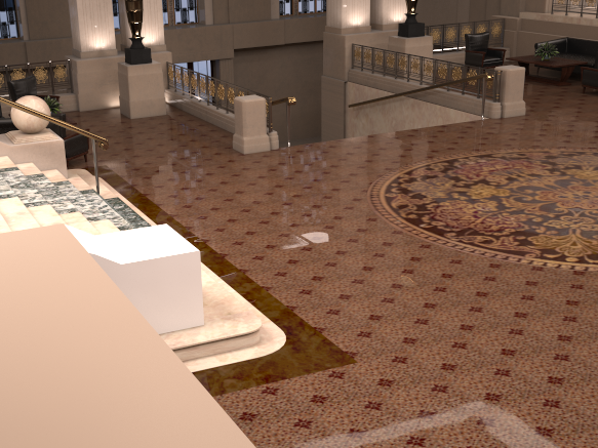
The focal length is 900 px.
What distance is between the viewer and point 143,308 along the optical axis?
721cm

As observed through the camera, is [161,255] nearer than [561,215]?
Yes

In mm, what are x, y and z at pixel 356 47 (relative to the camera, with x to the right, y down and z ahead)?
(1206, -3758, 19878)

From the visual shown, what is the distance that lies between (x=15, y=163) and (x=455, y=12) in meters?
16.2

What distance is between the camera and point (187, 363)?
715 centimetres

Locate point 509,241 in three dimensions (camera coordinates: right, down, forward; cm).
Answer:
(224, 20, 990)

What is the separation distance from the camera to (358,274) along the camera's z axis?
901 cm

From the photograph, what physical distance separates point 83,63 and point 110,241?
35.2 feet

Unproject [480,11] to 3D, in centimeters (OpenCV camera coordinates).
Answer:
(452, -530, 2365)

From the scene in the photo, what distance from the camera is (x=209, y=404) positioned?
4.58 m

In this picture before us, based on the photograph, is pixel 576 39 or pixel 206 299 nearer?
pixel 206 299

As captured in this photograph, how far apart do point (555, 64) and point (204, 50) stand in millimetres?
10445

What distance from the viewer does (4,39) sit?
23887mm

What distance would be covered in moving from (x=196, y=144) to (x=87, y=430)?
34.8 feet

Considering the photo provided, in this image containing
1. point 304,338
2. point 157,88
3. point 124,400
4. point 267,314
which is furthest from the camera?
point 157,88

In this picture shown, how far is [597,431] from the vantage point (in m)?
6.17

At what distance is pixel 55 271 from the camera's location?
6.46m

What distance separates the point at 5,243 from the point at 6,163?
3.96m

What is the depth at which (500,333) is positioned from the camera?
7657 millimetres

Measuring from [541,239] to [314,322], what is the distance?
3.27 m

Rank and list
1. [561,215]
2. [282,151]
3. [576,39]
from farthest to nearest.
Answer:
[576,39] > [282,151] > [561,215]

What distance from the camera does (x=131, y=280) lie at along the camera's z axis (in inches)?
280

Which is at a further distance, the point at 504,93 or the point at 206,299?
the point at 504,93
